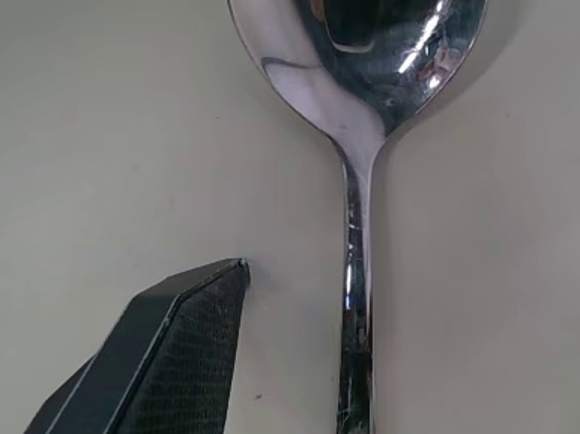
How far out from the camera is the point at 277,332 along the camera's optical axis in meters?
0.104

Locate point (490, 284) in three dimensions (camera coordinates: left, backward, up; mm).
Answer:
(-36, -104, -12)

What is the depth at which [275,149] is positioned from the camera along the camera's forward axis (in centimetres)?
11.1

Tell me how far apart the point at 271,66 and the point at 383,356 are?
0.054 m

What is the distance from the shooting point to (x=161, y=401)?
2.72 inches

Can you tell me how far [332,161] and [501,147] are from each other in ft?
0.104

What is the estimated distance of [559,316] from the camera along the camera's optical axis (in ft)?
0.337

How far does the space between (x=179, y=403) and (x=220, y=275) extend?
0.072 ft

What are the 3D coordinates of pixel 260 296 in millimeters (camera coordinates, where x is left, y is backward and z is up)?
(5, -106, -14)

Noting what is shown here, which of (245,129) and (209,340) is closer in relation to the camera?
(209,340)

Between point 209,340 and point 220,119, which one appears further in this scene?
point 220,119

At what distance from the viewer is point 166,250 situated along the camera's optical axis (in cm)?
11.0

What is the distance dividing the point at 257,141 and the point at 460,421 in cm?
6.2

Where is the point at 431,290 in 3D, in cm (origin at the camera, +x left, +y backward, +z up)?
(-2.5, -10.3, -1.3)

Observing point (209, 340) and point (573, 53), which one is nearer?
point (209, 340)

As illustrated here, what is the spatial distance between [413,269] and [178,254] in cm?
4.2

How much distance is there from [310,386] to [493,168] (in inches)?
2.04

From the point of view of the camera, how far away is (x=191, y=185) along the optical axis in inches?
4.37

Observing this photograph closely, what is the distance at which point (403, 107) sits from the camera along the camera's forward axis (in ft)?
0.328

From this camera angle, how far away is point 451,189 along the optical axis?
0.106m

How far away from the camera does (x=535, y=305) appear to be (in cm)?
10.3
